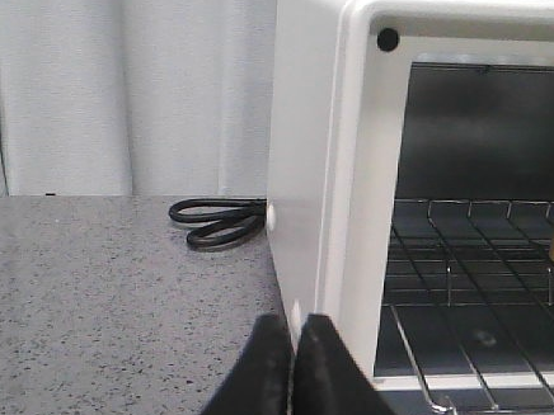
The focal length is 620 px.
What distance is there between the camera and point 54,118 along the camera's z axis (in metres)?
0.558

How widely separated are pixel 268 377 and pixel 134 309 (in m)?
0.338

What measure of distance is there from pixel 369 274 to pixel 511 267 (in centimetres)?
25.5

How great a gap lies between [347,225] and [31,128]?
1.351 ft

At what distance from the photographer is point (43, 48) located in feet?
1.752

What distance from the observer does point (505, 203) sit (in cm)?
49.5

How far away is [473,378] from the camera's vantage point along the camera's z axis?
0.939 ft

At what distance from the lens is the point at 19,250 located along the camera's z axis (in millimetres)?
482

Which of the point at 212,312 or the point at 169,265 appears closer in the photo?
the point at 212,312

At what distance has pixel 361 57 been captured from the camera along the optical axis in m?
0.206

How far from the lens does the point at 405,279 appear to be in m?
0.434

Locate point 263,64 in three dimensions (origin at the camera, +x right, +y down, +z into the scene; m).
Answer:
(-0.011, -0.123, 0.533)

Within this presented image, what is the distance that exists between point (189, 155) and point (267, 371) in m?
0.519

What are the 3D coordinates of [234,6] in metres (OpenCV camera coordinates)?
(-0.035, -0.163, 0.506)

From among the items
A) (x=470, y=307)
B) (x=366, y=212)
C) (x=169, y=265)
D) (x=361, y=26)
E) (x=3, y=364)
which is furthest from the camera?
(x=169, y=265)

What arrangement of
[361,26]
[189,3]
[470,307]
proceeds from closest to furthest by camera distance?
1. [361,26]
2. [470,307]
3. [189,3]

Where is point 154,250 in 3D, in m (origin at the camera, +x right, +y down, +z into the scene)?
(-0.094, 0.033, 0.487)

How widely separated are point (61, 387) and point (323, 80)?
21.8 centimetres

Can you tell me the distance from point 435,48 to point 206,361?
227mm

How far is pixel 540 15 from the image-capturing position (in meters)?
0.204

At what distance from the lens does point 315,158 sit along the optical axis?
255 mm

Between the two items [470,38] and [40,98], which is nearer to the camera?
[470,38]

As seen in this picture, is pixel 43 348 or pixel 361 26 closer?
pixel 361 26
